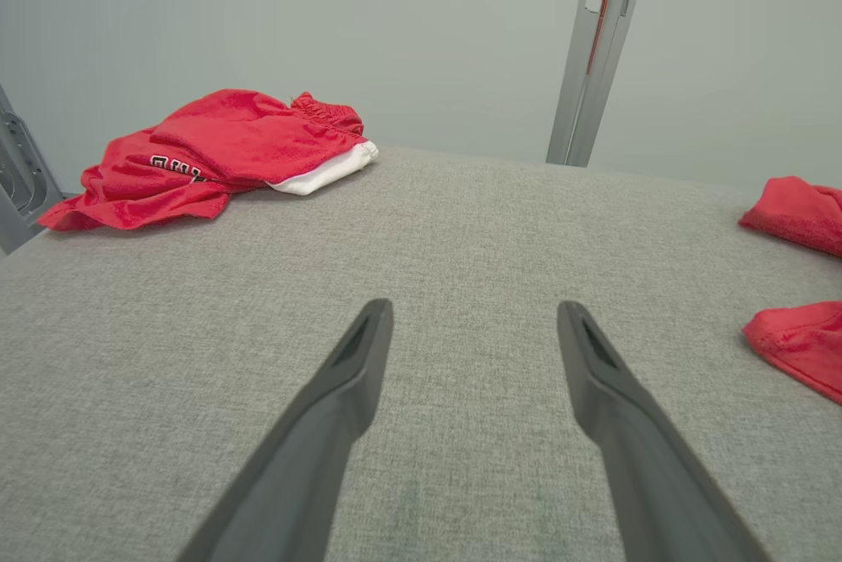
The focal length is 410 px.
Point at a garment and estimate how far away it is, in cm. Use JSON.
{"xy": [235, 145], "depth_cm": 28.5}
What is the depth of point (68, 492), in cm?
13.8
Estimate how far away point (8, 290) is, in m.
0.22
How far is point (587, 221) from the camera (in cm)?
29.3
